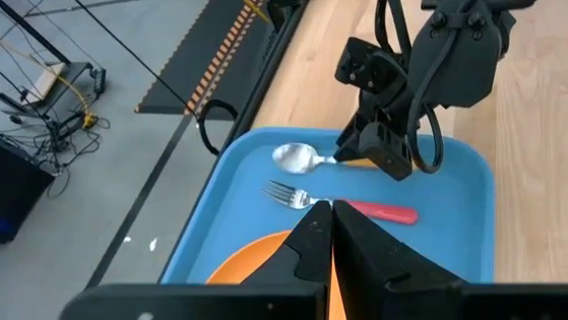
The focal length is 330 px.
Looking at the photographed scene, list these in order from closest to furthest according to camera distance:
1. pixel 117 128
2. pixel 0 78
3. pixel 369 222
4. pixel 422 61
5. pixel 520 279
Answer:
pixel 369 222, pixel 422 61, pixel 520 279, pixel 117 128, pixel 0 78

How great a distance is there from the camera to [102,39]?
124.38 inches

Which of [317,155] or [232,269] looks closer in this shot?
[232,269]

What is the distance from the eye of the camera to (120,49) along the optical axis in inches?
114.45

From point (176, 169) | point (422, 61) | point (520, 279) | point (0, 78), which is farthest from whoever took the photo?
point (0, 78)

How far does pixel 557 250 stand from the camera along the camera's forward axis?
11.71 inches

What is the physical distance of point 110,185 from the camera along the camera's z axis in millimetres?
1929

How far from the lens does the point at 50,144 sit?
2334mm

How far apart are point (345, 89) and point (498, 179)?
0.251 metres

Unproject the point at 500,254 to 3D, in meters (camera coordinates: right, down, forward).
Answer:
(0.216, 0.094, 0.314)

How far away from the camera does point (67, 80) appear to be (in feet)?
8.526

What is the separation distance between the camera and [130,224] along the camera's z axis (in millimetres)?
1699

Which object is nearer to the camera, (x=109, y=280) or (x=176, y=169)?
(x=109, y=280)

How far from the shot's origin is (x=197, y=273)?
417mm

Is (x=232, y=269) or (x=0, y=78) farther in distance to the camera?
(x=0, y=78)

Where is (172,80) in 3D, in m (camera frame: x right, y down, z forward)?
(-0.767, -0.546, 2.316)

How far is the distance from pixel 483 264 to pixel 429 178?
0.119 meters

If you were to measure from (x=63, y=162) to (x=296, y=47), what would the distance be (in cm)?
220.2

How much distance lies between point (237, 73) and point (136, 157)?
0.792 meters

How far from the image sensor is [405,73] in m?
0.302

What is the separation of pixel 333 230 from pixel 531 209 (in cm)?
34.1

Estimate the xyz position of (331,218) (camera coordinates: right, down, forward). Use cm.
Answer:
(1.3, 1.6, 9.1)

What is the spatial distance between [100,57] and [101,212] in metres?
1.737
